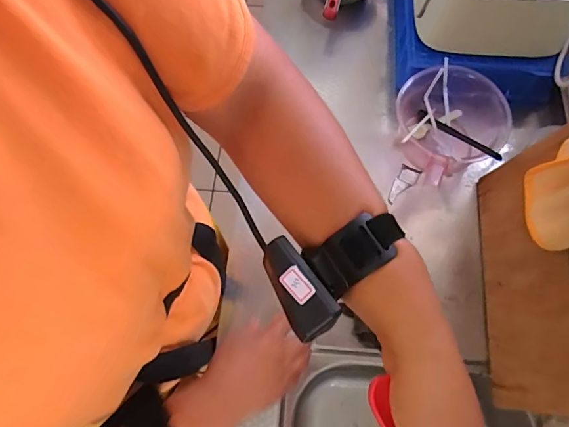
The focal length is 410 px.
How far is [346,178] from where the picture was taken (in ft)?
0.91

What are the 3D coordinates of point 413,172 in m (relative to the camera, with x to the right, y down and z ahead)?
(0.210, -0.067, 0.659)

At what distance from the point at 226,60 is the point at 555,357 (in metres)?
0.47

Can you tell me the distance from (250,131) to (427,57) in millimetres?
476

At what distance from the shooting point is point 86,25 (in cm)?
20.6

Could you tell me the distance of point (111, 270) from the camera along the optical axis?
9.79 inches

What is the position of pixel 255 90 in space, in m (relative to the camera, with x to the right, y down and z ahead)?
(-0.019, -0.082, 0.275)

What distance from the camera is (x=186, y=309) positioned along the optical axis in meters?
0.42

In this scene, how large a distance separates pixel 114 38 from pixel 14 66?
5.8 cm

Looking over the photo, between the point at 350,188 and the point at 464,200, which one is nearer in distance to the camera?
the point at 350,188

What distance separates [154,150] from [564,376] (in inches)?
18.63

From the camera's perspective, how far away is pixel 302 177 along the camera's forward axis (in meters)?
0.28

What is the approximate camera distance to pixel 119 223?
0.24m

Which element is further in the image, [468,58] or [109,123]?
[468,58]

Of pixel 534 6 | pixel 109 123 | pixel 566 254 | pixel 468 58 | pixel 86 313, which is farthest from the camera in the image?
pixel 468 58

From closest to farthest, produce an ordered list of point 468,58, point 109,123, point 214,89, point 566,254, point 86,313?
point 109,123
point 86,313
point 214,89
point 566,254
point 468,58

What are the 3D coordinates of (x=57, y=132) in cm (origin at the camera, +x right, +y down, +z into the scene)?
(-10.5, -3.8, 19.8)

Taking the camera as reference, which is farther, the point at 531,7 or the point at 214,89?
the point at 531,7

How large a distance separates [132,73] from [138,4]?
0.126ft

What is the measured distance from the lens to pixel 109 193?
9.02 inches

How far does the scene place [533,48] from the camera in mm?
681

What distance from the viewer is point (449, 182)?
662 mm

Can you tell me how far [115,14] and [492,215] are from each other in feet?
1.85
